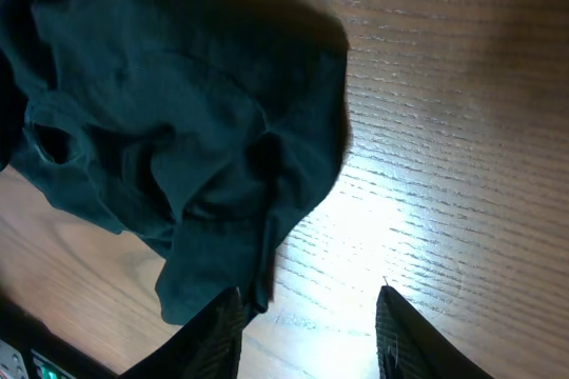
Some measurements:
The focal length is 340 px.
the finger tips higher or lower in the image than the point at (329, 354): higher
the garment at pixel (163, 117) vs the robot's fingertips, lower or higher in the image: higher
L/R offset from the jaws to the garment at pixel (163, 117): 78 mm left
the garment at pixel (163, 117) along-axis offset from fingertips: 107 mm
